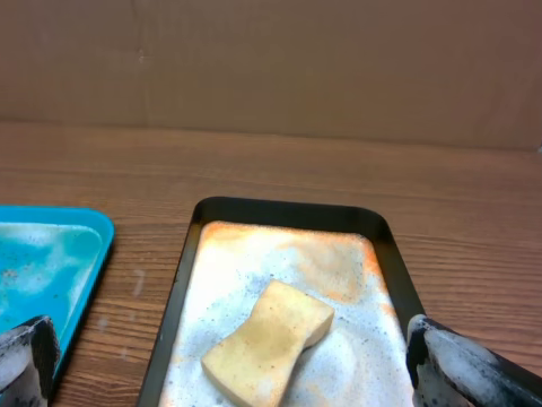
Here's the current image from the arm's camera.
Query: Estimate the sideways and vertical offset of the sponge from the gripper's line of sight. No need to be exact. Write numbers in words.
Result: One centimetre right / twelve centimetres down
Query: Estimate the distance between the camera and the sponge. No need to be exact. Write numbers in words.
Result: Twenty-three centimetres
